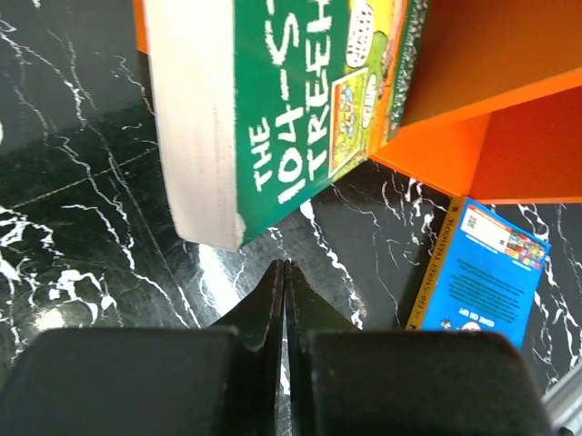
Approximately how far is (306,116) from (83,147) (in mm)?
206

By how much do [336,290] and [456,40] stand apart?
217 millimetres

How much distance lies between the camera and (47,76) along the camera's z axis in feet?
0.790

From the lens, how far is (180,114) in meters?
0.085

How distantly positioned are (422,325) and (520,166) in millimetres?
176

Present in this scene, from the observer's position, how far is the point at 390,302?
35.2 centimetres

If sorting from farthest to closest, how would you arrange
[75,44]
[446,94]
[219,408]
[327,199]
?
[327,199], [75,44], [446,94], [219,408]

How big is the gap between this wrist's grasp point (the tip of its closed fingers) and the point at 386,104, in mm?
112

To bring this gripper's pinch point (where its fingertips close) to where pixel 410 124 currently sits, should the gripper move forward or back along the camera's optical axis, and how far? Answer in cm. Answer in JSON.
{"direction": "forward", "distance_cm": 9.0}

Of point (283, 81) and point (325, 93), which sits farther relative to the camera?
point (325, 93)

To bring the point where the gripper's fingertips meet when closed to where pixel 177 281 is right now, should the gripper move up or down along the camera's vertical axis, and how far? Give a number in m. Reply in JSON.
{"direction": "down", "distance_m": 0.028}

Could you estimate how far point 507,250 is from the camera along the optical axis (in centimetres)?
37.8

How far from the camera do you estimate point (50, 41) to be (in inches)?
9.47

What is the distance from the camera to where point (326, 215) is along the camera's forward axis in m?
0.322

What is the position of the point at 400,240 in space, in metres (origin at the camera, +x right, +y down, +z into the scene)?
(0.108, 0.019, 0.353)

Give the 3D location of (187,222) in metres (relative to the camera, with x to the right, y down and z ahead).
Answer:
(-0.029, 0.000, 0.100)

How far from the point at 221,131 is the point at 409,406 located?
0.231 feet

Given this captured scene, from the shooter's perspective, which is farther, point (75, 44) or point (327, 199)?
point (327, 199)

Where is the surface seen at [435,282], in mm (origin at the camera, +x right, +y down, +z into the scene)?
(141, 60, 349)

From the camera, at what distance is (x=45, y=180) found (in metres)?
0.242

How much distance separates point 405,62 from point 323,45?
0.118 meters

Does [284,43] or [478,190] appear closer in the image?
[284,43]

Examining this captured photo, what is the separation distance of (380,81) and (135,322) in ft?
0.778

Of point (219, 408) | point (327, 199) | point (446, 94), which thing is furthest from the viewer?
point (327, 199)

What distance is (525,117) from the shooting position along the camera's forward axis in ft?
1.097

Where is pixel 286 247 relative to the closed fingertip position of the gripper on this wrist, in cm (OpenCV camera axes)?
(-0.3, 0.4, 16.0)

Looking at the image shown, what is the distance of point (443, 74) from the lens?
8.72 inches
